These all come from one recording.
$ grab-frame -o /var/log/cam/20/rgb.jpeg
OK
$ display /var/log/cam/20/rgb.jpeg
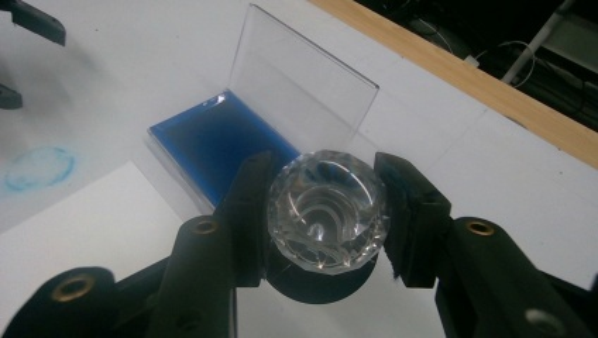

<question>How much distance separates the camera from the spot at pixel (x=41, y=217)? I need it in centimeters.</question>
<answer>Roughly 22 cm.</answer>
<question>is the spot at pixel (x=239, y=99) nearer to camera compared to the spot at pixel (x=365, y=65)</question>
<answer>Yep.</answer>
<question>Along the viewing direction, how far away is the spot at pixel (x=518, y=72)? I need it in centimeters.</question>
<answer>Roughly 143 cm.</answer>
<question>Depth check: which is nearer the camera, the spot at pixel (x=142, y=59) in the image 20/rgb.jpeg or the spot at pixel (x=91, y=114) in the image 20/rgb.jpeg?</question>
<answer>The spot at pixel (x=91, y=114) in the image 20/rgb.jpeg.</answer>
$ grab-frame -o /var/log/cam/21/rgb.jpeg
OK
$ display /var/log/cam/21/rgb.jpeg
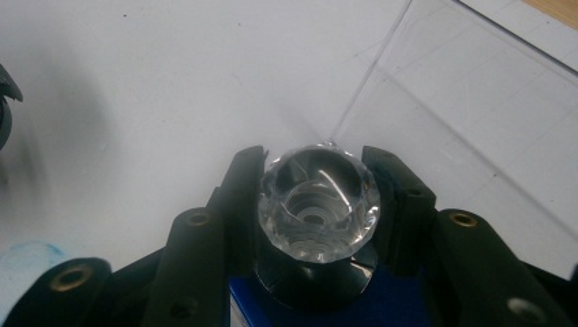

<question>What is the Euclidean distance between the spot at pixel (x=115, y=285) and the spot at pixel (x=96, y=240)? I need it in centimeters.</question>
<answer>Roughly 11 cm.</answer>
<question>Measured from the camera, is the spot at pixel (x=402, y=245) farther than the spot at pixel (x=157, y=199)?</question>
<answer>Nope.</answer>
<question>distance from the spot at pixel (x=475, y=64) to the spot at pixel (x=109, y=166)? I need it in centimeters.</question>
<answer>Roughly 25 cm.</answer>
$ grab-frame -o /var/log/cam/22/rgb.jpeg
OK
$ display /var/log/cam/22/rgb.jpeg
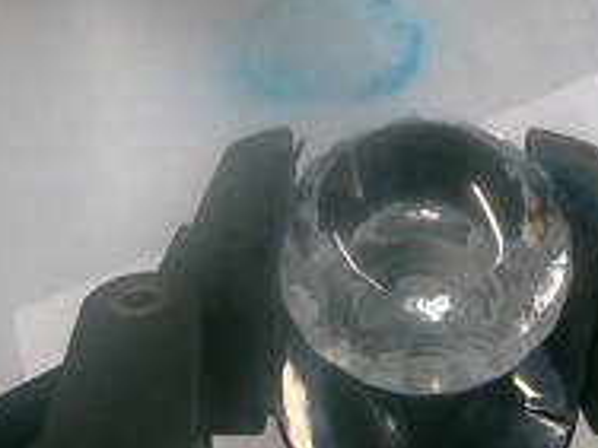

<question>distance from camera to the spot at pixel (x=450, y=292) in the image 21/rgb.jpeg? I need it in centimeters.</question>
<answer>Roughly 6 cm.</answer>
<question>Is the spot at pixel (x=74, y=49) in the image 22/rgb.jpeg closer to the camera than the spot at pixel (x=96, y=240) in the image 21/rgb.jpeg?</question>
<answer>Nope.</answer>
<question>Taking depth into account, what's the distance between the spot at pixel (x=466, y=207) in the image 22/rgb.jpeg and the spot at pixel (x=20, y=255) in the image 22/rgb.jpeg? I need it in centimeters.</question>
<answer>Roughly 12 cm.</answer>
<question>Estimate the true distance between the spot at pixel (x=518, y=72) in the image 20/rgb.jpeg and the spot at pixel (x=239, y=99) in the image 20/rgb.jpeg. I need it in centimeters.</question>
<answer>Roughly 163 cm.</answer>
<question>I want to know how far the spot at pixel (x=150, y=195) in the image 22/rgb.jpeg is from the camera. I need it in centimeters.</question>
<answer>Roughly 16 cm.</answer>
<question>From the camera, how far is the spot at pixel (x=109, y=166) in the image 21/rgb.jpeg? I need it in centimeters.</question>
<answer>Roughly 17 cm.</answer>
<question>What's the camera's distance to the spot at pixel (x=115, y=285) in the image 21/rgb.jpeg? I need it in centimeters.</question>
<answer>Roughly 6 cm.</answer>
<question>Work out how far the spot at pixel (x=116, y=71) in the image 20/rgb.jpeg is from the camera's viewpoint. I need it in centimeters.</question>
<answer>Roughly 33 cm.</answer>
